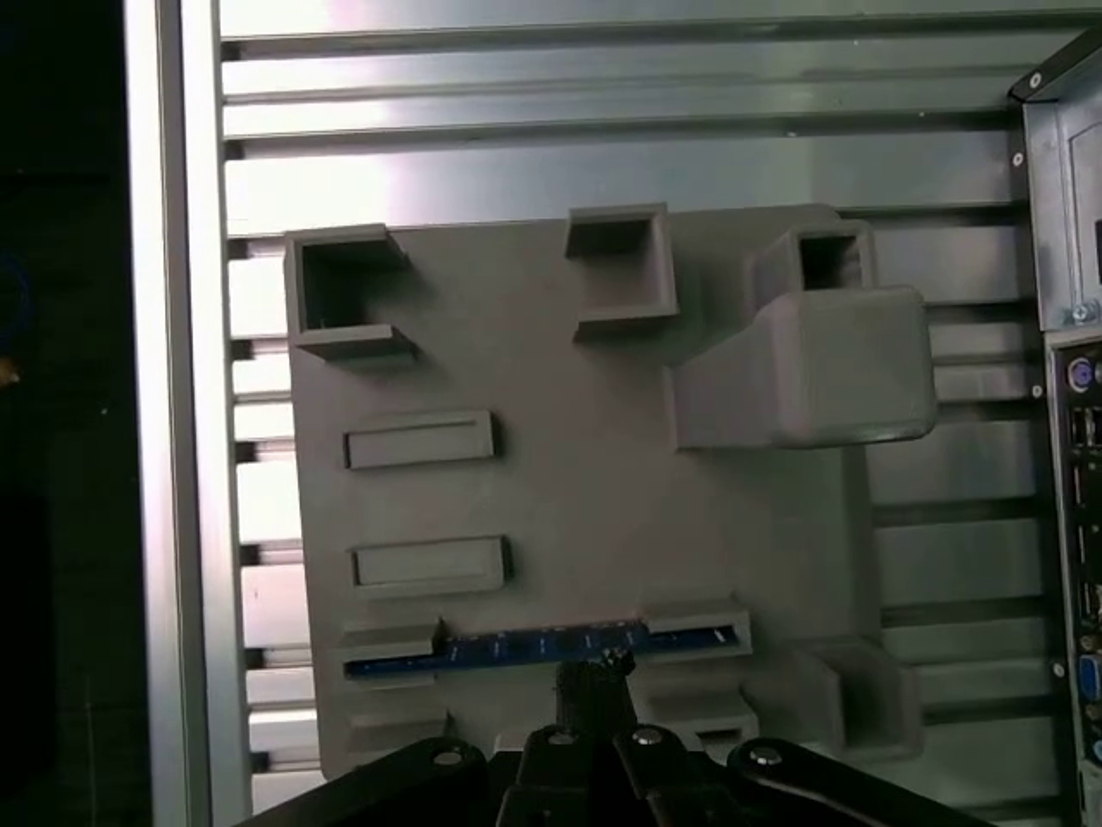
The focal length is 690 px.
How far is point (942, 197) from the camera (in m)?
0.275
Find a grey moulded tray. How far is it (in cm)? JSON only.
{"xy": [519, 500], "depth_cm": 25.9}
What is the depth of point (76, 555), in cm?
106.1
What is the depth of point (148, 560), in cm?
26.1
